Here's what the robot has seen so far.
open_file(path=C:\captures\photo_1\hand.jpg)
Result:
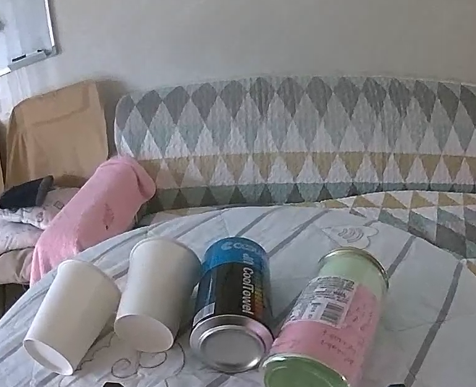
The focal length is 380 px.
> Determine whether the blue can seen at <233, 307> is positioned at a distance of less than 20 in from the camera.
Yes.
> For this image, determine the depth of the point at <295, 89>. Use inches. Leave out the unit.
54.8
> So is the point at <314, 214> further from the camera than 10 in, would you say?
Yes.
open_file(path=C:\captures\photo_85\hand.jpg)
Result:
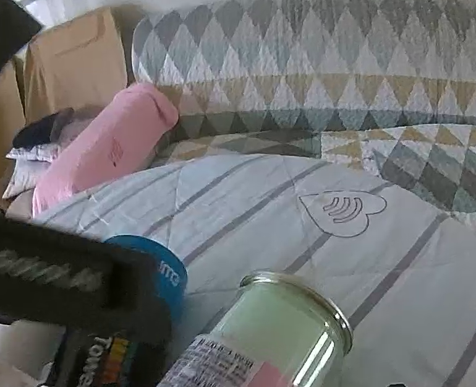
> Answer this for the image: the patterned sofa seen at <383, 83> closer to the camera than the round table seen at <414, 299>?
No.
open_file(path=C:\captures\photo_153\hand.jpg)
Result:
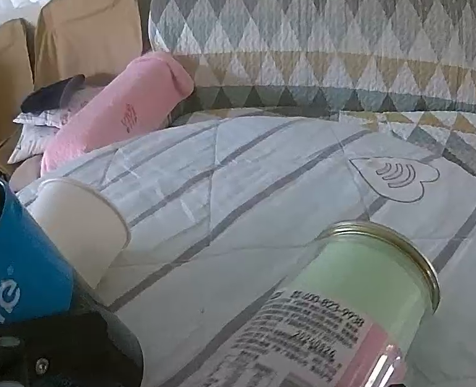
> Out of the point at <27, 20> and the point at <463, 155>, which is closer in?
point at <463, 155>
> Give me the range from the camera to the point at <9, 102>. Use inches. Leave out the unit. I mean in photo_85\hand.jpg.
59.7
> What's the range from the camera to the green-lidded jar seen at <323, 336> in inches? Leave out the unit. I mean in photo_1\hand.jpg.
8.7
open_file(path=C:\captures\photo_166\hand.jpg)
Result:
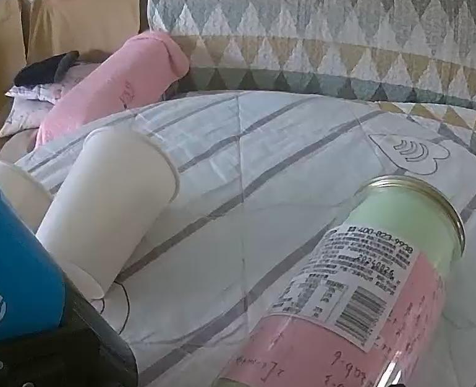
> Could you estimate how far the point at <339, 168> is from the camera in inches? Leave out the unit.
11.1
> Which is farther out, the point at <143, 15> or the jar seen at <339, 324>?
point at <143, 15>
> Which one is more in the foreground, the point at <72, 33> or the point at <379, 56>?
point at <379, 56>
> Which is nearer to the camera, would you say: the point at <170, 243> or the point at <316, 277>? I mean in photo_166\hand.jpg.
point at <316, 277>
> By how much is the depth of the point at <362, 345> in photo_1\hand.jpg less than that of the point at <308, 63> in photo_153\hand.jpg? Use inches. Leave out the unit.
35.7
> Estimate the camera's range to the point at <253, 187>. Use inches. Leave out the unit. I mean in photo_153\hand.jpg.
11.3
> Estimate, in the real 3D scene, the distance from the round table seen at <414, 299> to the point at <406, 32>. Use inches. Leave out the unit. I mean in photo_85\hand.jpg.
42.8
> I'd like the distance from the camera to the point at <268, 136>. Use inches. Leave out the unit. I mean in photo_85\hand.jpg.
47.6
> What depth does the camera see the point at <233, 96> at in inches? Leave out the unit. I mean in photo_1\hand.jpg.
55.1
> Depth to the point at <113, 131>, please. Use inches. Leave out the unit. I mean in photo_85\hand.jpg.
39.9
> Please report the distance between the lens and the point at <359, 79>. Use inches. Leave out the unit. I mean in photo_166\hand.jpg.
45.2
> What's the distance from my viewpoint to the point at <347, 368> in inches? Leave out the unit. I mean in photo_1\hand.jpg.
8.1
